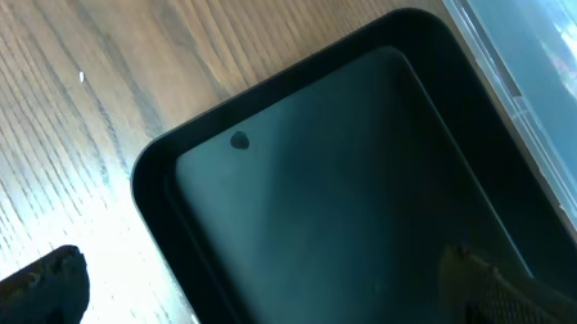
The left/right gap between the gripper fingers and the black tray @ (307,193) measures 3 centimeters to the right.
The distance from the camera to the black tray @ (307,193) comes out to 25 centimeters.
